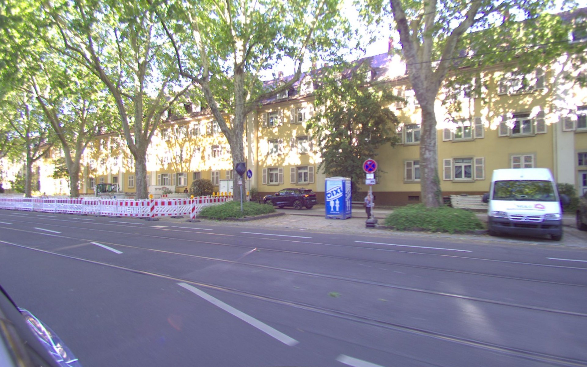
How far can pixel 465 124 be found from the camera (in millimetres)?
22677

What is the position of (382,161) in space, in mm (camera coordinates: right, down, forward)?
(7905, -1764, 25631)

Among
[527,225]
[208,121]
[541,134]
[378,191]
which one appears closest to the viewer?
[527,225]

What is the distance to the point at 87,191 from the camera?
49.9 meters

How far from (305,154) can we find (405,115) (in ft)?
31.3

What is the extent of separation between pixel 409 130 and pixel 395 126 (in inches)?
45.9

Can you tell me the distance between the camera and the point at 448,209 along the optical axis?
12188 millimetres

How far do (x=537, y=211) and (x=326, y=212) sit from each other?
1186 centimetres

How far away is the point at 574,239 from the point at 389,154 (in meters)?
16.3

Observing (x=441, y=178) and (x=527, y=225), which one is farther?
(x=441, y=178)

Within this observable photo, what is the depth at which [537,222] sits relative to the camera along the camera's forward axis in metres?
9.29

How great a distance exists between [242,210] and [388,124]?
15104 millimetres

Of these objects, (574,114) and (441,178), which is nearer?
(441,178)

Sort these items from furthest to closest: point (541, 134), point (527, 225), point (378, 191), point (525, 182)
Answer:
1. point (378, 191)
2. point (541, 134)
3. point (525, 182)
4. point (527, 225)

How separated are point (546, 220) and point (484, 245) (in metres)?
2.43

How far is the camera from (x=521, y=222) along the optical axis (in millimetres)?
9625

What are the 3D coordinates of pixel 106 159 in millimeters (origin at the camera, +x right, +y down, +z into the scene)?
(-28035, -3405, 46941)

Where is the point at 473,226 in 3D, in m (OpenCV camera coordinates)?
(6.52, 1.51, 10.80)

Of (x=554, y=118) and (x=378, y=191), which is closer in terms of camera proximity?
(x=554, y=118)

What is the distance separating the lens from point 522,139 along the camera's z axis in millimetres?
20745

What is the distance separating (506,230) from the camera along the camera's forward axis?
9770mm

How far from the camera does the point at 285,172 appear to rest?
30.6m

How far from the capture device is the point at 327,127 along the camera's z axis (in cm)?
2452
